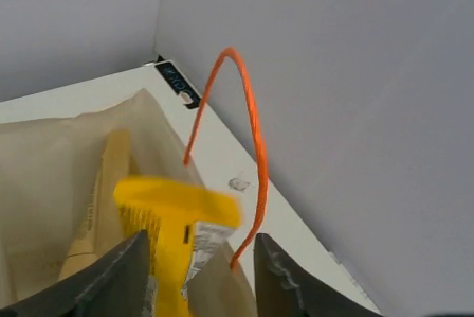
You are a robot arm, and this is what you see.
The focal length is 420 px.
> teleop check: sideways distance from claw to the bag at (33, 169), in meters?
Left by 0.115 meters.
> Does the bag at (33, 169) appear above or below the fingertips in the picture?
Above.
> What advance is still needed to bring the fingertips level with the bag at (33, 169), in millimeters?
102 millimeters.
